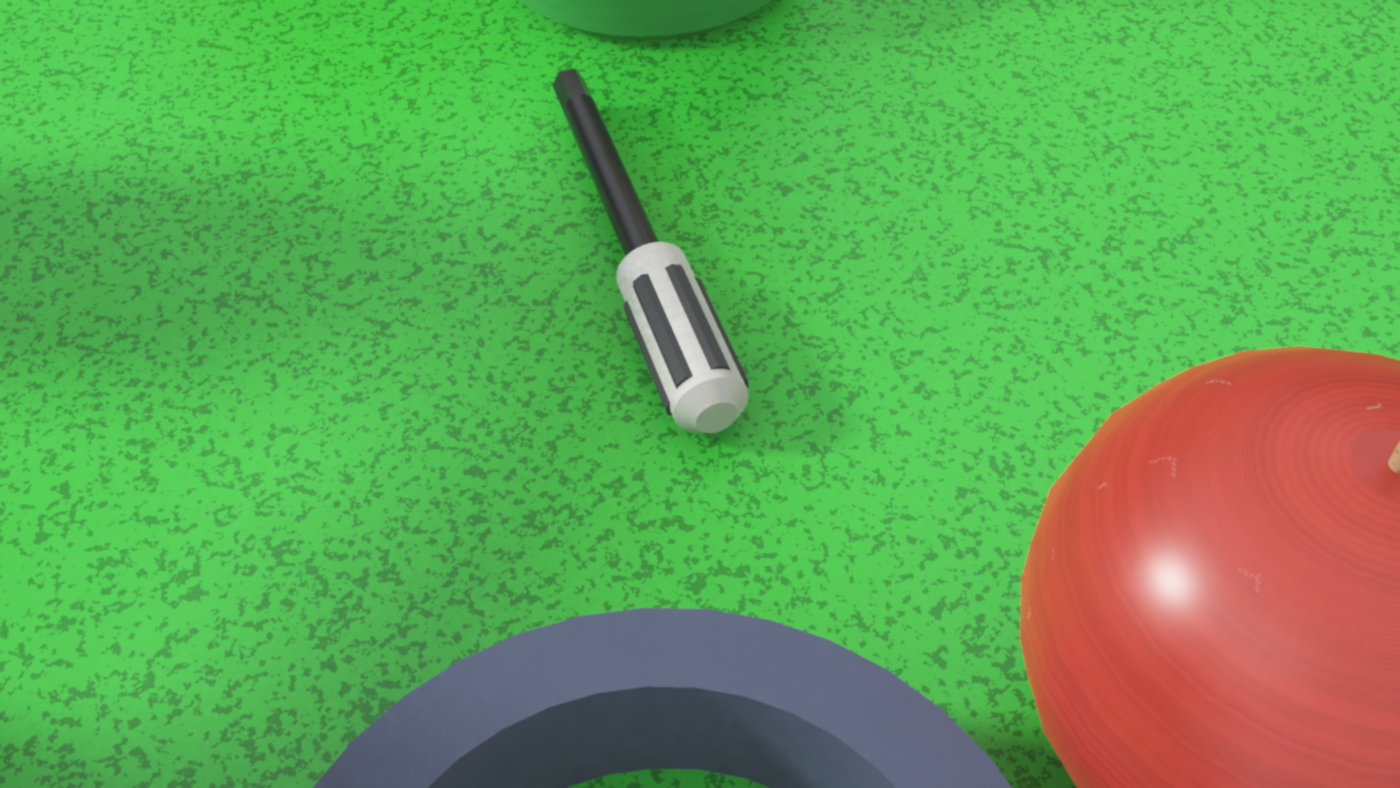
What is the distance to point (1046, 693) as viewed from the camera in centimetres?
17.9

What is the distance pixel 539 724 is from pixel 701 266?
11.3 cm

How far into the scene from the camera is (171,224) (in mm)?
287

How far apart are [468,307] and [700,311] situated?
4.9 centimetres

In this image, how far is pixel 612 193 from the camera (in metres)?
0.276

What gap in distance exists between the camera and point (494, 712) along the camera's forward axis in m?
0.188

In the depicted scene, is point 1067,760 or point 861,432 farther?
point 861,432

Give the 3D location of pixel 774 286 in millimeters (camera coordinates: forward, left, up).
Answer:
(273, -14, 21)

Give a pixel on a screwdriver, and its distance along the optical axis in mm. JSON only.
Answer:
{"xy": [658, 286], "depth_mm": 254}

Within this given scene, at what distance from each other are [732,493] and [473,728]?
70 millimetres

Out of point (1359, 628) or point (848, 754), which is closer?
point (1359, 628)

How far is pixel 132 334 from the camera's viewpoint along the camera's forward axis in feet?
0.878

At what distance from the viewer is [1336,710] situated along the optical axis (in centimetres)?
15.0

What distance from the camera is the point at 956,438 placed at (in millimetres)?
248

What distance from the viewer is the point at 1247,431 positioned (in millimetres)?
165

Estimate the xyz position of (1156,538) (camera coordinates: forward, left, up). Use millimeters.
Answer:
(164, -52, -17)

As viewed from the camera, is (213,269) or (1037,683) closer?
(1037,683)

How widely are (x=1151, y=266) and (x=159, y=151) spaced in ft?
0.673
